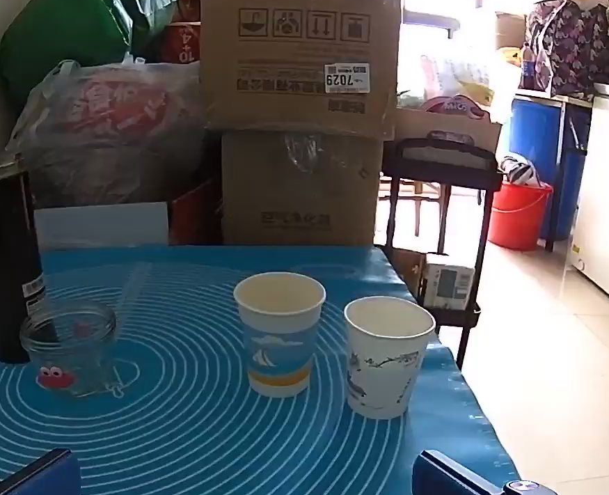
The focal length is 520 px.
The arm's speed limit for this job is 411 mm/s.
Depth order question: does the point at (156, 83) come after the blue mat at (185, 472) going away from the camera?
yes
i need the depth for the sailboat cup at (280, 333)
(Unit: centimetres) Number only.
37.7
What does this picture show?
It shows two paper cups and a clear glass jar on a blue-covered table, with cardboard boxes stacked behind it.
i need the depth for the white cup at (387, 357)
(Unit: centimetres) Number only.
36.0
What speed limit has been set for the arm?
The arm's speed limit is 411 mm/s.
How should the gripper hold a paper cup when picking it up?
Gently, without crushing the sides
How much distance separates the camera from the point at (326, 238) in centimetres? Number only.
80.8
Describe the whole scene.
Two paper cups, a clear glass jar and a dark cylindrical object stand on a blue surface with pale curved lines. Behind the table are stacked cardboard boxes, plastic bags and a black cart. On the right, a bright tiled floor leads to a red bucket and some blue containers.
